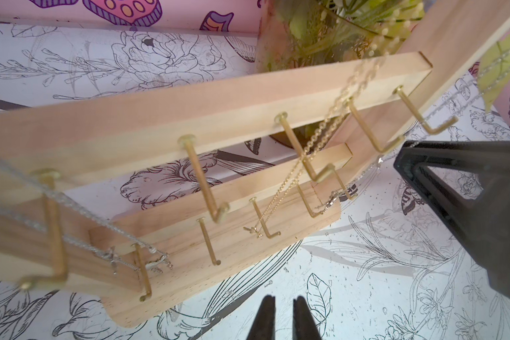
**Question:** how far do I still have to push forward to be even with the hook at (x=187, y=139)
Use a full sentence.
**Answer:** Along where the gripper points, the separation between its tips and the hook at (x=187, y=139) is 1.6 cm.

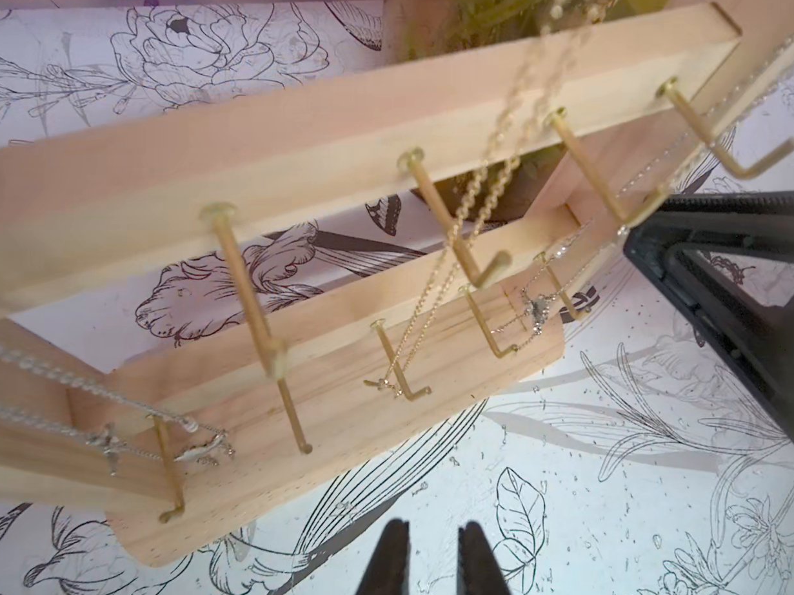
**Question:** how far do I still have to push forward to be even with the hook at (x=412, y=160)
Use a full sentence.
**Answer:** Along where the gripper points, the separation between its tips and the hook at (x=412, y=160) is 3.2 cm.

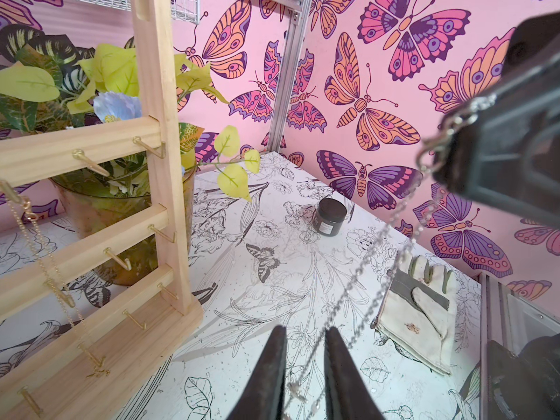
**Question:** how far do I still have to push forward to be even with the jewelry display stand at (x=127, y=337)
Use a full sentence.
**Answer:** Along where the gripper points, the separation between its tips and the jewelry display stand is 13.3 cm.

